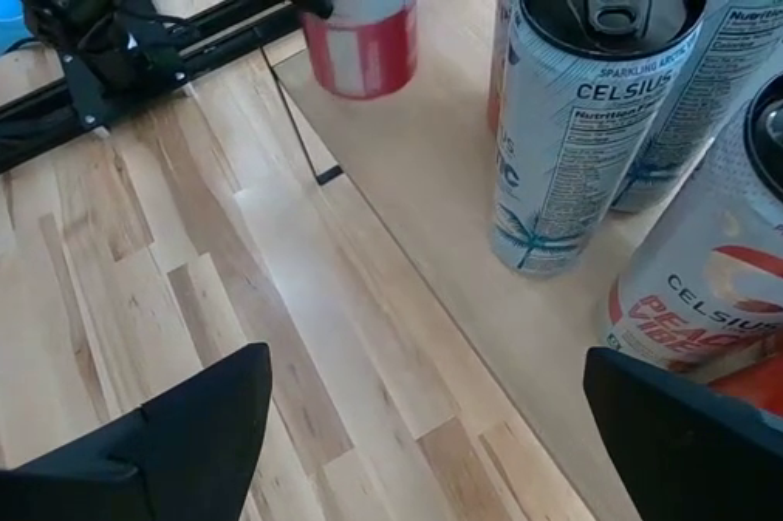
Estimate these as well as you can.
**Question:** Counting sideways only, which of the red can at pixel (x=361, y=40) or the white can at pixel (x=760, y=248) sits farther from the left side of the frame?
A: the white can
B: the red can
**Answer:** A

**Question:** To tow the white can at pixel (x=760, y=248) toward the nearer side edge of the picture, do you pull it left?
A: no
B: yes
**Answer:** A

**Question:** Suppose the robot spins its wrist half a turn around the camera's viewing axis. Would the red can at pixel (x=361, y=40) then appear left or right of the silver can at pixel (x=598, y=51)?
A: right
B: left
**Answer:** A

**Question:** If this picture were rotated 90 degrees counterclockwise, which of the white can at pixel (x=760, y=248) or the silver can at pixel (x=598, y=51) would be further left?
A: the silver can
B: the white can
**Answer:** A

